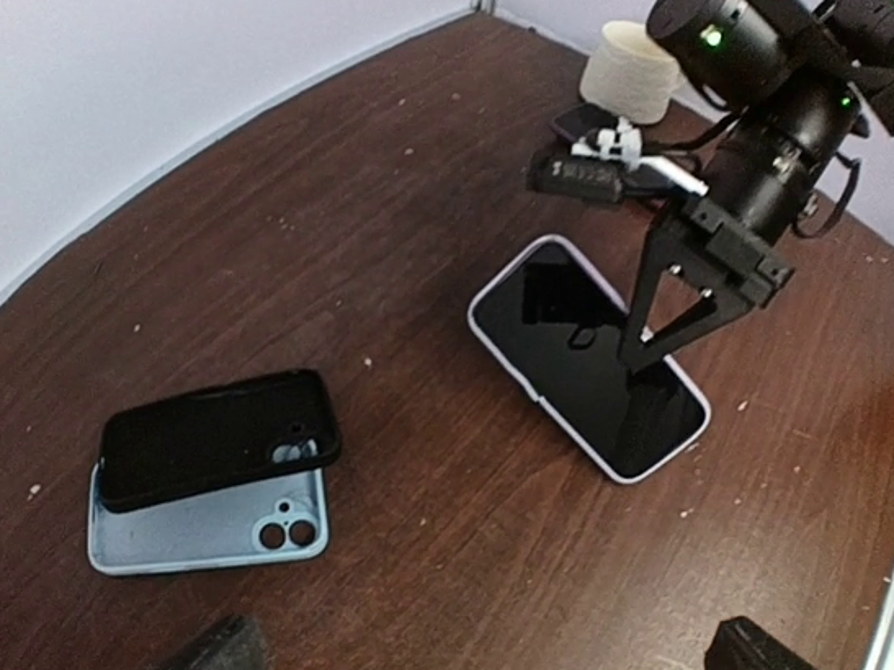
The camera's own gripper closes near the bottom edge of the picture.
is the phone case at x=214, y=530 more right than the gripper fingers No
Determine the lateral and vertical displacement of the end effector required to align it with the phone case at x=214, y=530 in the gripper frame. Shift 158 mm left and 115 mm down.
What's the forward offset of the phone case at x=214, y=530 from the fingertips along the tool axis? 158 mm ahead.
